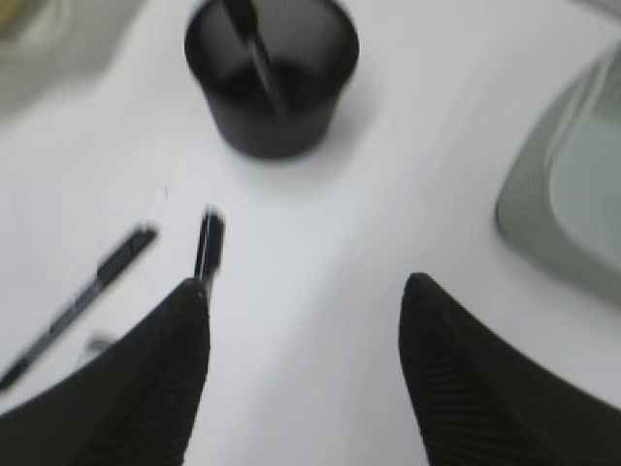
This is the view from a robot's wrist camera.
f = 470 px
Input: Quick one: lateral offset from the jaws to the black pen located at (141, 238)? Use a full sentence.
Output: For the fingers to line up with the black pen located at (141, 238), the hand should shift 10.1cm to the left.
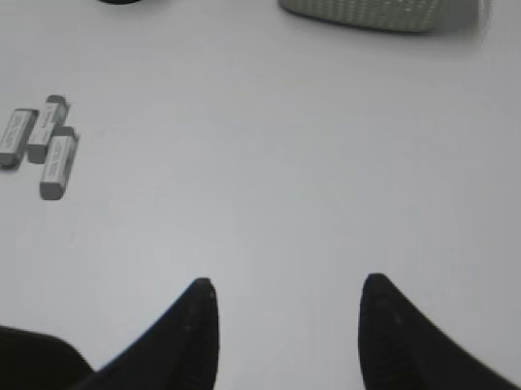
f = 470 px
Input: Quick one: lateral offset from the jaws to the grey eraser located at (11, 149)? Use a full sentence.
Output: For the fingers to line up with the grey eraser located at (11, 149), the hand should shift 21.8cm to the left.
